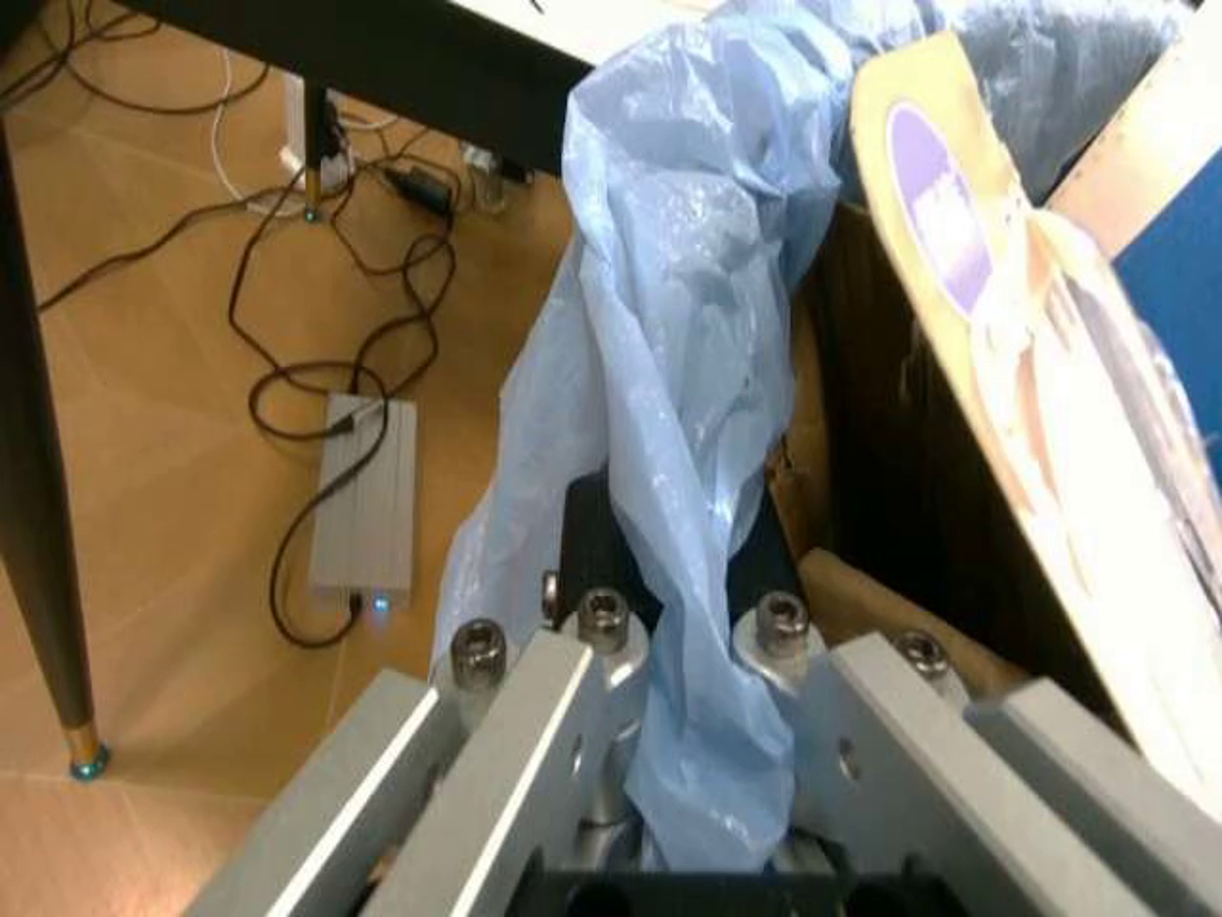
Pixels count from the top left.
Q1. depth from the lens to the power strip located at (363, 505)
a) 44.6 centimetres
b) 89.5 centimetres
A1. b)

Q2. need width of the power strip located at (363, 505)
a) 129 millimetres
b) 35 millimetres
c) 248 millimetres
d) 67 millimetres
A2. a)

